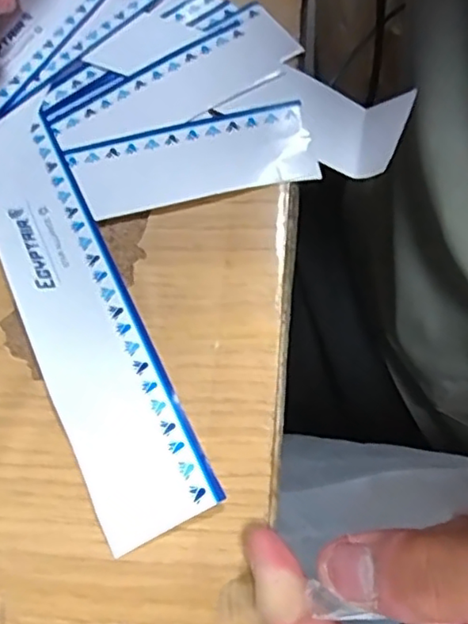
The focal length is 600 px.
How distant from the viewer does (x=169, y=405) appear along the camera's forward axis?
0.18 metres

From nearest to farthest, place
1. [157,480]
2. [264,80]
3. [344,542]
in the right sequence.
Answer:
1. [344,542]
2. [157,480]
3. [264,80]

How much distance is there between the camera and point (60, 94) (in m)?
0.25

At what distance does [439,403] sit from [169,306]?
7.88 inches

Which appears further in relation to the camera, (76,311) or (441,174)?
(441,174)

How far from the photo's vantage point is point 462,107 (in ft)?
0.82

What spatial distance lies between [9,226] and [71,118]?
0.172ft

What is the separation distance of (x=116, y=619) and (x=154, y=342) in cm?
8.2

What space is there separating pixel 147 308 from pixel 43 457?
5.7 cm

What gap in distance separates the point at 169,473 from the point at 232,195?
10.3 centimetres

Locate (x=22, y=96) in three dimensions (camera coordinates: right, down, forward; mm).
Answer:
(-83, -84, 255)

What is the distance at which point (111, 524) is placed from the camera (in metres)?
0.17

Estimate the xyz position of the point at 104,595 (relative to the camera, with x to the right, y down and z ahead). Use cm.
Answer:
(-3.5, 7.7, 15.9)

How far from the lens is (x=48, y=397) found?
189 millimetres

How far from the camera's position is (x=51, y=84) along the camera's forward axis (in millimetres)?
257

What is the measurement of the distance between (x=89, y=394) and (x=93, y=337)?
0.02 m

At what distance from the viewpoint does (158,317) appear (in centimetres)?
20.0

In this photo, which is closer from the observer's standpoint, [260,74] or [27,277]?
[27,277]

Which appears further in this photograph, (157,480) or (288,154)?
(288,154)

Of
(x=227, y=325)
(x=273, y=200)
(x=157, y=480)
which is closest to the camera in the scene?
(x=157, y=480)

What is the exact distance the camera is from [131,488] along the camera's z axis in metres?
0.17

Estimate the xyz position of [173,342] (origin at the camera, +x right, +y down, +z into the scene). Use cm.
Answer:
(-1.9, 1.0, 19.5)

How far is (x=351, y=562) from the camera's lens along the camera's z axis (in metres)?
0.14
